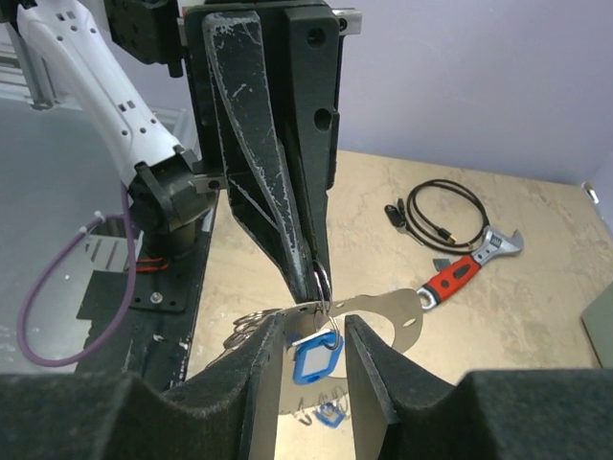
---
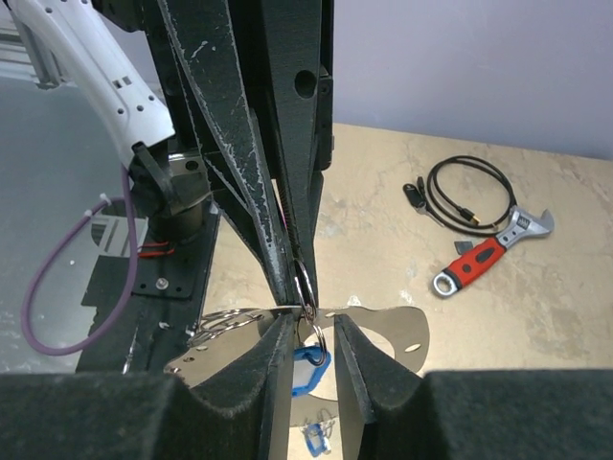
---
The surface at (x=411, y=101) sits 71.1 centimetres from the camera.
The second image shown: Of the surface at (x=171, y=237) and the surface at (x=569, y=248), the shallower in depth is the surface at (x=171, y=237).
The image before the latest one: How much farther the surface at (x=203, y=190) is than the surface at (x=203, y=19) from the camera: 29.7 centimetres.
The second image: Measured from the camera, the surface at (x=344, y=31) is 62.5 centimetres away.
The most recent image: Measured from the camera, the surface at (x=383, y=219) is 60.1 centimetres away.
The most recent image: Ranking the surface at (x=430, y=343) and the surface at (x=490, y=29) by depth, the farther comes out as the surface at (x=490, y=29).
